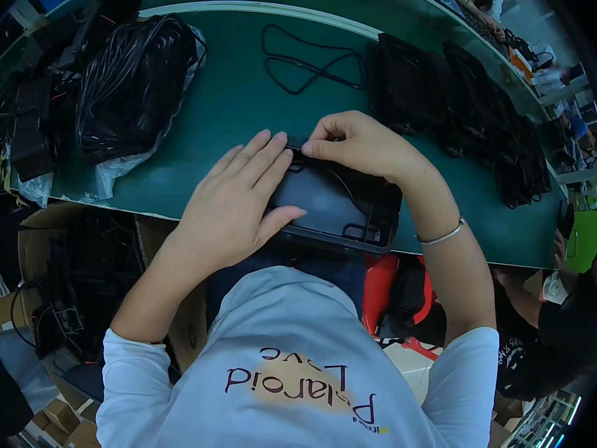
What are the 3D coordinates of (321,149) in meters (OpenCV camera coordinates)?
(0.025, -0.078, 0.230)

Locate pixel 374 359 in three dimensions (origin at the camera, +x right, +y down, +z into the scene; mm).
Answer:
(99, 172, 244)

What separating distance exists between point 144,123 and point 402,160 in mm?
281

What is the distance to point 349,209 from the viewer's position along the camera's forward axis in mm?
278

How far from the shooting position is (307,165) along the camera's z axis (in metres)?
0.282

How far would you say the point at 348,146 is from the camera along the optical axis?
0.210 meters

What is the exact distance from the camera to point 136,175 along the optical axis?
25.7 cm

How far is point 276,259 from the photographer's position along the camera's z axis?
488mm

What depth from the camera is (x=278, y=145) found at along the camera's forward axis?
237 millimetres

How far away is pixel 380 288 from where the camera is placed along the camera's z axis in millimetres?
642

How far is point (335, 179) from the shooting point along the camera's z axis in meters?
0.278

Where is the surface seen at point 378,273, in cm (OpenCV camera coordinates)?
(23.9, 14.8, 64.4)

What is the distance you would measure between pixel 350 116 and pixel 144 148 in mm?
243

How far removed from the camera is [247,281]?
1.438 ft
